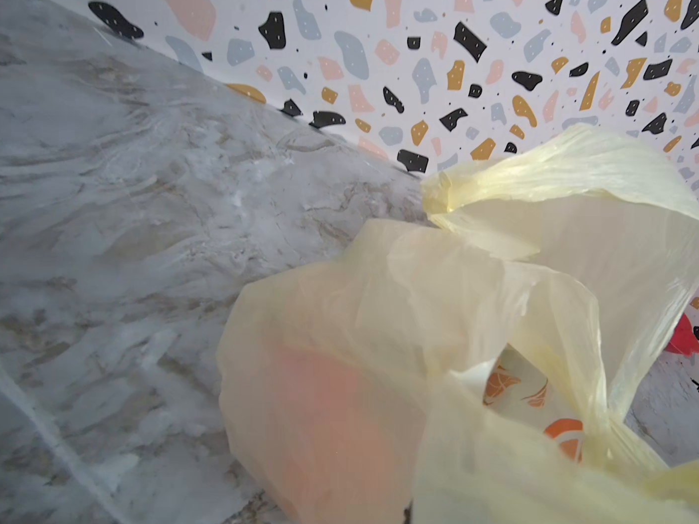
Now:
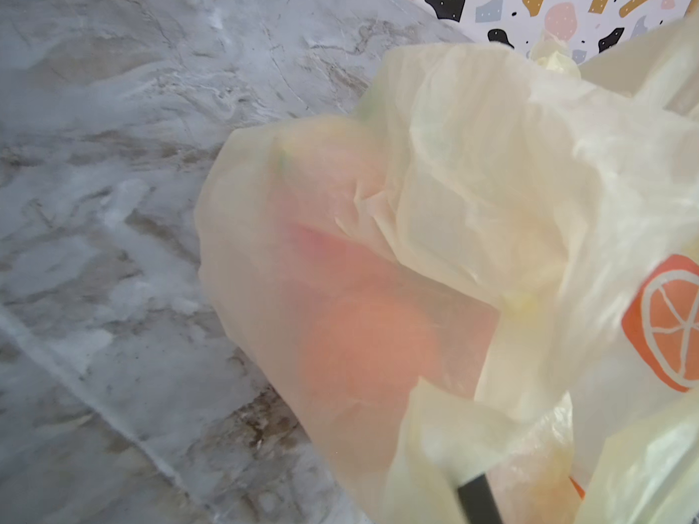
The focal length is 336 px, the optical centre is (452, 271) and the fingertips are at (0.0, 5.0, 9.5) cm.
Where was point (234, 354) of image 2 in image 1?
[230, 468]
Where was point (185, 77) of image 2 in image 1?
[210, 245]
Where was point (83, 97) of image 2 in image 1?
[136, 270]
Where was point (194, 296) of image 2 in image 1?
[202, 421]
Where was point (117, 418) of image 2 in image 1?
out of view
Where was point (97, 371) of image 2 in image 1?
[125, 488]
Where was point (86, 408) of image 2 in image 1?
[113, 520]
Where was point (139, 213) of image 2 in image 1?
[168, 356]
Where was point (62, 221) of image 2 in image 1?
[112, 368]
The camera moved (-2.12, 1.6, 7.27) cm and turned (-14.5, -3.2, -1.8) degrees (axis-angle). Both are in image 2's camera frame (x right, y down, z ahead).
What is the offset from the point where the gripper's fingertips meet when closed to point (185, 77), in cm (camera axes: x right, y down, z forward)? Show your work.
Same point in image 1: (210, 245)
Lens distortion: small, but non-square pixels can throw off triangulation
Depth ≈ 21.6 cm
Right of the camera ≈ -17.2 cm
Down from the camera ≈ -11.8 cm
Offset = (right, down, depth) - fingertips = (-17.2, -11.8, 21.6) - (0.0, 5.0, 9.5) = (-17.2, -16.8, 12.1) cm
Between the fingers? no
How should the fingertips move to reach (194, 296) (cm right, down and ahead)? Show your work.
Same point in image 1: (202, 421)
Lens distortion: small
Without the rotation = (202, 421) rotated by (14.5, 3.2, 1.8) degrees = (243, 317)
Parallax in x = 243 - 194 = 49 px
Pixels from centre = 243 - 452 = -209 px
Depth = (focal length * move right - pixels from centre * move ahead) / parallax = (336 * (-2.12) - (-209) * 7.27) / 49 = (-712.32 - (-1519.43)) / 49 = 807.11 / 49 = 16.5 cm
Right of the camera = (x - centre x) * depth / focal length = (194 - 452) * 16.5 / 336 = -12.7 cm
Down from the camera = (y - centre y) * depth / focal length = (296 - 271) * 16.5 / 336 = 1.2 cm
Offset = (right, down, depth) - fingertips = (-12.7, 1.2, 16.5) - (0.0, 5.0, 9.5) = (-12.7, -3.8, 7.0) cm
Between the fingers? no
